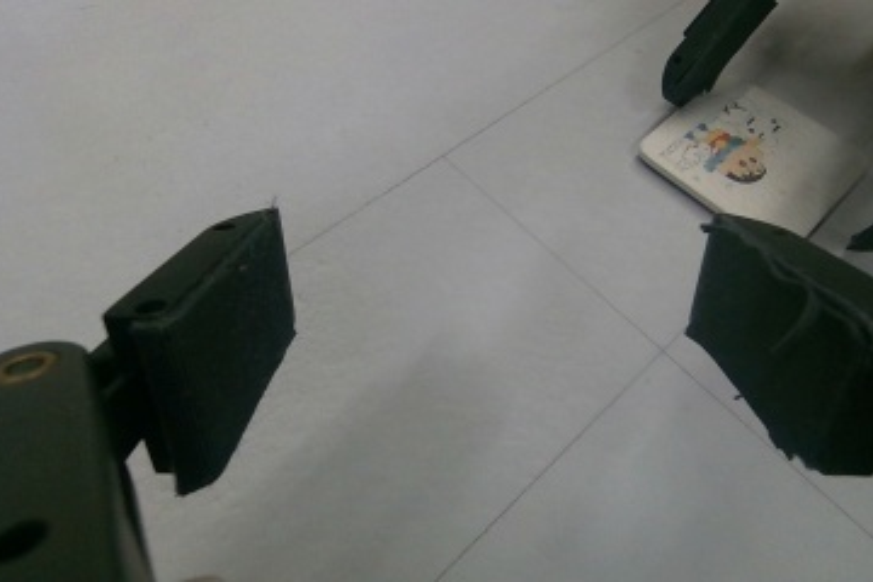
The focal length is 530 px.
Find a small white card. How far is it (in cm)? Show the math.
Position in the image: (752, 158)
Opposite edges: (684, 108), (828, 211)
Size in the image = √((828 − 684)² + (211 − 108)²) = 177 px
Actual size ≈ 5.6 cm
Depth = focal length × actual size ÷ size in the image = 530 × 5.6 ÷ 177 = 16.8 cm
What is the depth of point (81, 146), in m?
0.171
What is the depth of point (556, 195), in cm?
16.8
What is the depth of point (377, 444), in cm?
12.9
